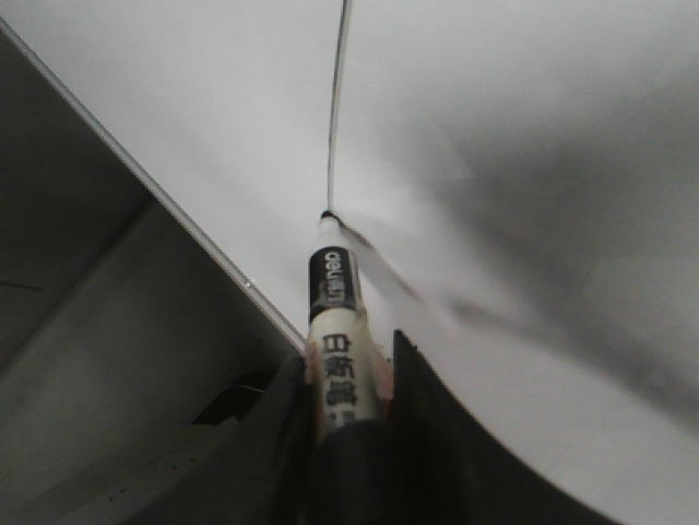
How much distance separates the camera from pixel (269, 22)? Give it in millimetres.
approximately 156 millimetres
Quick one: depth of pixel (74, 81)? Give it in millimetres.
approximately 376 millimetres
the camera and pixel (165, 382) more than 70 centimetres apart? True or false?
true
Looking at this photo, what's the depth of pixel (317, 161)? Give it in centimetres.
approximately 18.0 centimetres
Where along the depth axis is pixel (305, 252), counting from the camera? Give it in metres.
approximately 0.231 metres
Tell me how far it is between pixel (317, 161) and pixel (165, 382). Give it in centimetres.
approximately 106.9 centimetres
